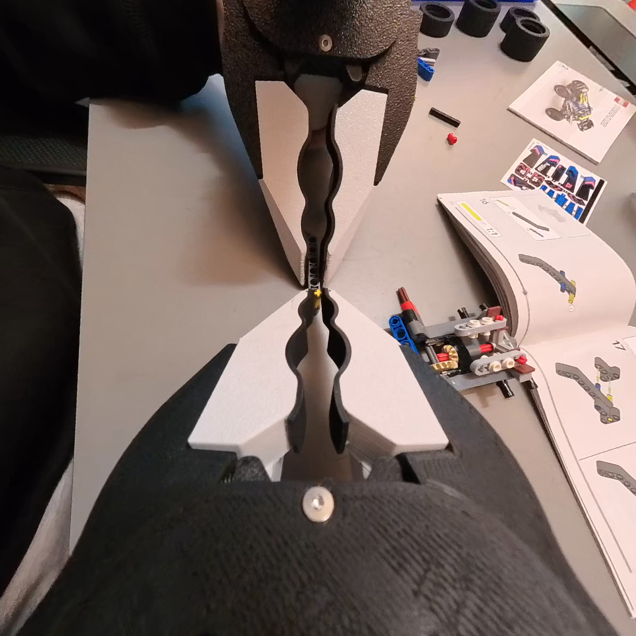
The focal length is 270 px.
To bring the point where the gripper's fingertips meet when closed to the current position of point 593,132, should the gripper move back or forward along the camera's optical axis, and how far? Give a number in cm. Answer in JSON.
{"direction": "forward", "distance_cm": 12.5}

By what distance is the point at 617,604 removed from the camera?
5.14 inches

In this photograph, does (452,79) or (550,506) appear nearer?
(550,506)

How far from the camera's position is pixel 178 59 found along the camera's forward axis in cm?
18.7

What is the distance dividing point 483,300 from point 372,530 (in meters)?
0.18

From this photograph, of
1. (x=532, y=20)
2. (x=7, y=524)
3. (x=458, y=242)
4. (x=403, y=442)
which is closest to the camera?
(x=403, y=442)

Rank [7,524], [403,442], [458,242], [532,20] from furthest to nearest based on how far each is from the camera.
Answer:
[532,20] → [458,242] → [7,524] → [403,442]

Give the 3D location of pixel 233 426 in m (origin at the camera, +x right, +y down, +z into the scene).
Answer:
(-0.021, 0.027, 0.067)

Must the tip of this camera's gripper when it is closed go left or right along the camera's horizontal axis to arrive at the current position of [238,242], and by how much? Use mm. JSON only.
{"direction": "left", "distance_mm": 53}

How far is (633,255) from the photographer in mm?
222

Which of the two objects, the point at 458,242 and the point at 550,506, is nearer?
the point at 550,506

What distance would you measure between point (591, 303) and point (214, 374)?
23.6 centimetres

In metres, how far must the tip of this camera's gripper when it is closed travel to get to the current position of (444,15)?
0.41

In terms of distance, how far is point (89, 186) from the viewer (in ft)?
0.59

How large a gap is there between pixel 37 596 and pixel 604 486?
12.23 inches

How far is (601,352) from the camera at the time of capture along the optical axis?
6.85 inches

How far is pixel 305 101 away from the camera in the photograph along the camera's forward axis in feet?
0.49

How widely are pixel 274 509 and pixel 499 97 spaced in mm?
411

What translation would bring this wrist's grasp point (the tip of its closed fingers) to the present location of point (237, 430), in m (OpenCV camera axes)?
(-0.020, 0.042, -0.086)

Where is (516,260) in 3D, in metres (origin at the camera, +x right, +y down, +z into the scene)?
(0.131, -0.038, 0.176)

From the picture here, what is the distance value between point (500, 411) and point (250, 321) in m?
0.16

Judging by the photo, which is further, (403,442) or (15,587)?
(15,587)

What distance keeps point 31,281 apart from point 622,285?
1.224ft

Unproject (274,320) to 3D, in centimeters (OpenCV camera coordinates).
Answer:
(-1.7, 0.1, 10.7)

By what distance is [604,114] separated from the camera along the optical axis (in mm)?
291

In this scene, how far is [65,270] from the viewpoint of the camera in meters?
0.17

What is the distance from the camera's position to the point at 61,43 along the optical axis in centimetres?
17.6
